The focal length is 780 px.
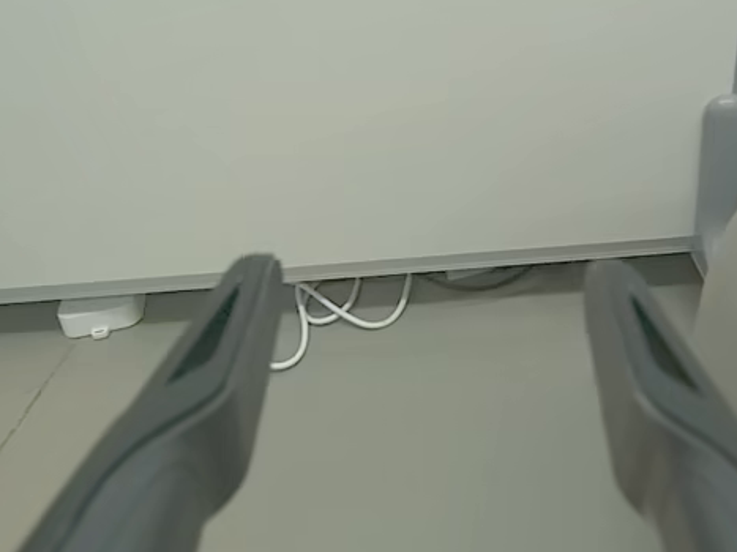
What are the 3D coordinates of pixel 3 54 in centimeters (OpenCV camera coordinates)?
(-34.6, -21.2, 75.1)

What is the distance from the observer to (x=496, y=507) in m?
0.67

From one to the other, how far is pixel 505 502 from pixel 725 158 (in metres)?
0.40

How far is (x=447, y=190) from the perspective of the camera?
792 mm

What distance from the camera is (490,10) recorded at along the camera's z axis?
0.67 metres

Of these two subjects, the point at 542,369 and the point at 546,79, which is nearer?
the point at 546,79

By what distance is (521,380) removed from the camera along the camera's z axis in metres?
0.78

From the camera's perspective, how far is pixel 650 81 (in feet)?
2.29

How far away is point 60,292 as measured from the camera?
3.032 feet

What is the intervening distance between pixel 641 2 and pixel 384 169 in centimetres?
29.3

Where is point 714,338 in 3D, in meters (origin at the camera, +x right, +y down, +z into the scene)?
(0.210, 0.038, 0.453)

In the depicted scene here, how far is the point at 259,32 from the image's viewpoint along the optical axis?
0.71 metres

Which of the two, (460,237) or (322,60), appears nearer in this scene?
(322,60)

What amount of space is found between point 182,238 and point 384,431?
309mm

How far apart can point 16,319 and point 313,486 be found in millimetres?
509

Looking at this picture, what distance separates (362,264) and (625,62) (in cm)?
35.2

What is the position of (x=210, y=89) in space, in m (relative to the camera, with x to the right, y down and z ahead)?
(-0.152, -0.181, 0.750)

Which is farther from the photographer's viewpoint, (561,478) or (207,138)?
(207,138)

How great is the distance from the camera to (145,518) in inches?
2.88

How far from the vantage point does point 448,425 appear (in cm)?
75.2

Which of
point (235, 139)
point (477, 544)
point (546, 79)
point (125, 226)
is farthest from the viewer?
point (125, 226)

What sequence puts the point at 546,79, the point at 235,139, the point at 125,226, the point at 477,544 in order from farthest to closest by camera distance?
the point at 125,226 → the point at 235,139 → the point at 546,79 → the point at 477,544

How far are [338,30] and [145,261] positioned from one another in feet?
1.17
